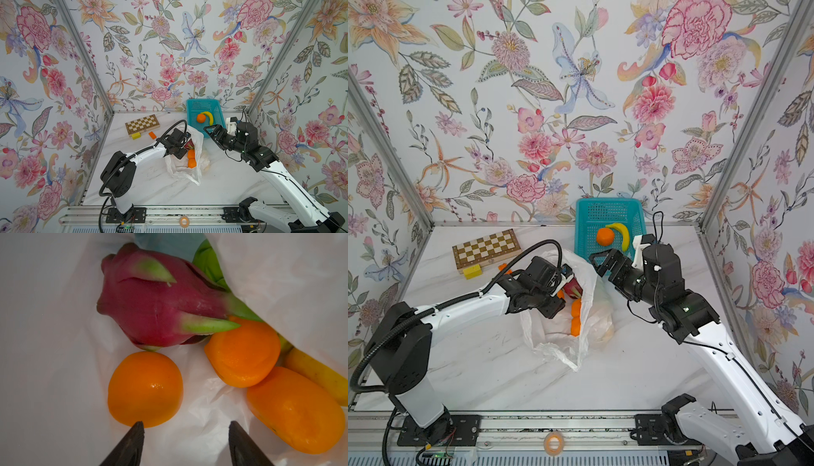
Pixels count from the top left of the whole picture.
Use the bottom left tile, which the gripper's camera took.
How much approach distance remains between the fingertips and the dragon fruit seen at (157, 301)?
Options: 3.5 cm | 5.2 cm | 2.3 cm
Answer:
5.2 cm
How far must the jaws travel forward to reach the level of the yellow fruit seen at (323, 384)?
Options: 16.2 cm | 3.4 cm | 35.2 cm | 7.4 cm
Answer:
3.4 cm
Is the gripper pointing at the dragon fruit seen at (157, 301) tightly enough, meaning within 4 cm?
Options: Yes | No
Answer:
No
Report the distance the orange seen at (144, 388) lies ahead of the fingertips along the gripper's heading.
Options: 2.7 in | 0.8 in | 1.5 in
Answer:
1.5 in
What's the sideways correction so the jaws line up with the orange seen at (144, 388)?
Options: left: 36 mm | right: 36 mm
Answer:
left: 36 mm
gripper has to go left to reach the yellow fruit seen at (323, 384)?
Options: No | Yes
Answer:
No
